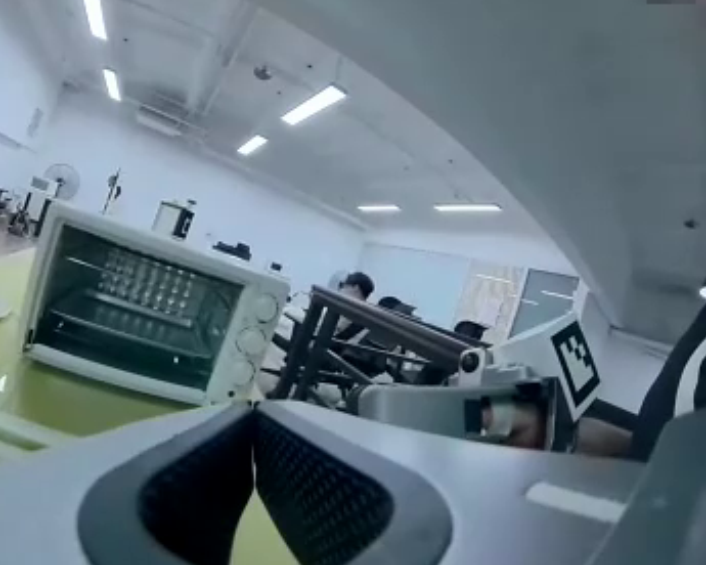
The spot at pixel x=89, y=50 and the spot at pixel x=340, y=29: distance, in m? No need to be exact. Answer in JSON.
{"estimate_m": 4.61}
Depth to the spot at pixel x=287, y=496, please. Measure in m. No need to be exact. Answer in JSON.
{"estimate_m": 0.09}
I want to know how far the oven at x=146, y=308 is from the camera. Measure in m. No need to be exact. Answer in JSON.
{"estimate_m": 0.60}
